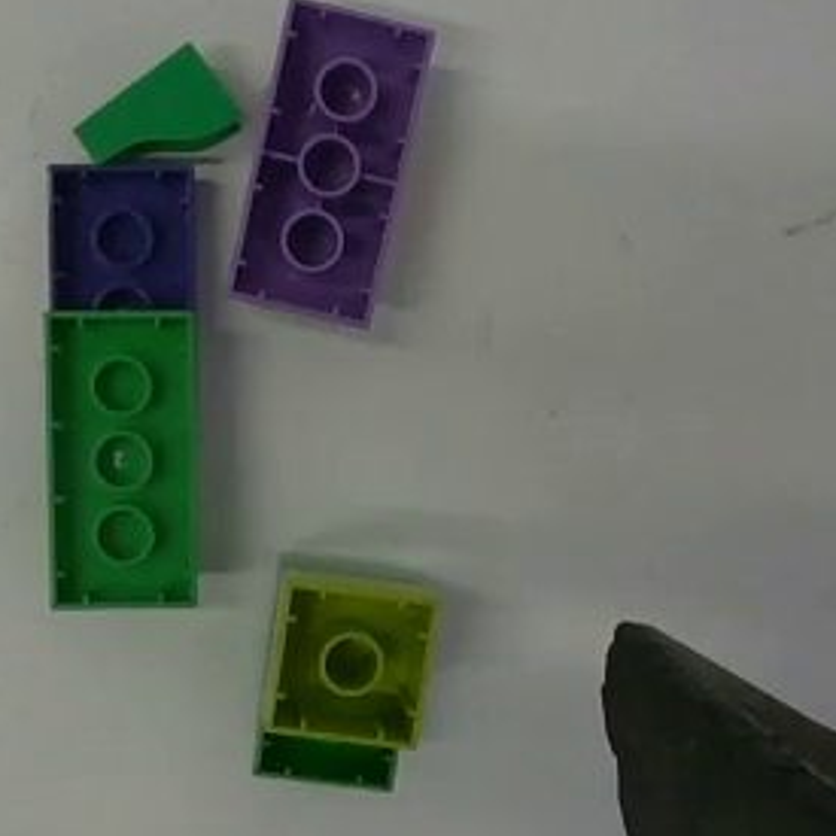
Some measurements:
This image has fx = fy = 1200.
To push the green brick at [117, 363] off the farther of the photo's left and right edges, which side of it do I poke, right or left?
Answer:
Left
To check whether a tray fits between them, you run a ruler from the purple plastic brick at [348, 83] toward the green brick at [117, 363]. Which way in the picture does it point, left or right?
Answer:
Left
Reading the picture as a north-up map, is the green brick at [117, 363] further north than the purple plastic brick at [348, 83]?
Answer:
No
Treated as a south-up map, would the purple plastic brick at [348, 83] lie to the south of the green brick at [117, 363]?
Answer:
Yes
